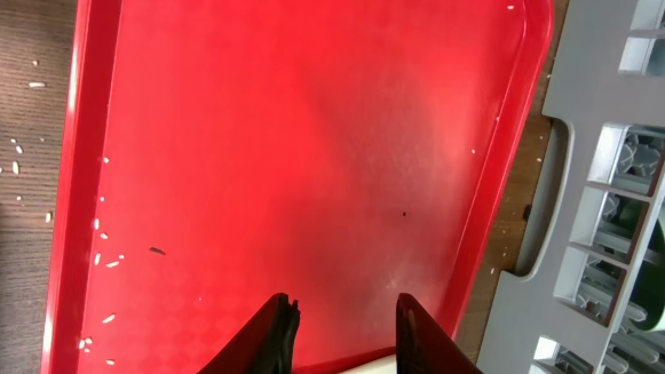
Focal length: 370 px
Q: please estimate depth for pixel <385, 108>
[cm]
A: 25.4 cm
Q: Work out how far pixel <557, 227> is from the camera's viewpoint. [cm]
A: 30.6 cm
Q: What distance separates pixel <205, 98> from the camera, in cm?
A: 21.1 cm
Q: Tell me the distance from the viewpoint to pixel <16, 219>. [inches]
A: 7.7 in
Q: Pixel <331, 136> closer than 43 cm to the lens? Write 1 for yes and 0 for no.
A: 1
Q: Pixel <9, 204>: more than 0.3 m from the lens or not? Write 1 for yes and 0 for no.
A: 0
